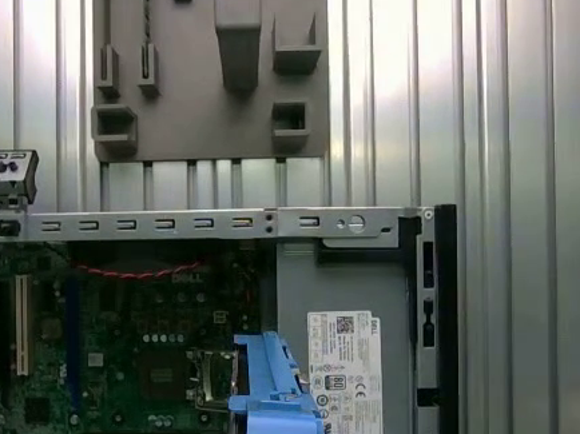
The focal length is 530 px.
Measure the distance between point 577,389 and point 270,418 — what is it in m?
0.449

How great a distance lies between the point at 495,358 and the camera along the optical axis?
0.477 metres

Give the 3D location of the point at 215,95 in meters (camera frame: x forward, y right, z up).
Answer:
(0.469, -0.066, 0.106)

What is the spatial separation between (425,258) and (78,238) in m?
0.198

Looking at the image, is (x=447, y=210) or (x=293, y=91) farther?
(x=293, y=91)

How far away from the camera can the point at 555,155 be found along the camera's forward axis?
494mm

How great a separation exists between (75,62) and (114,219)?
0.807 ft

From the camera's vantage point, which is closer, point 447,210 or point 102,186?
point 447,210

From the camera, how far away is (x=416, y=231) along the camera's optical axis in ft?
1.014

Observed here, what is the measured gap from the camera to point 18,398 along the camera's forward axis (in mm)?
427

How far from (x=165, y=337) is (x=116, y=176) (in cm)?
14.9

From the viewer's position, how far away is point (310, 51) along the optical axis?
442 millimetres

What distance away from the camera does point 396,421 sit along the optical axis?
310 mm

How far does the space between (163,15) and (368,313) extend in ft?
1.054

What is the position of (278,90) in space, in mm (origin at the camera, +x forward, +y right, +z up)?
(474, -11, 111)

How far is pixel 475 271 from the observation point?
0.481 meters

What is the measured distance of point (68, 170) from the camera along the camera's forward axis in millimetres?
462

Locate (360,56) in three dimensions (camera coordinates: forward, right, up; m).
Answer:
(0.488, 0.061, 0.142)

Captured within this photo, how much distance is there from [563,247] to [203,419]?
350 mm

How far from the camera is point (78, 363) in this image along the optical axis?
0.430 meters

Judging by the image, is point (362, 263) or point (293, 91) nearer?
point (362, 263)
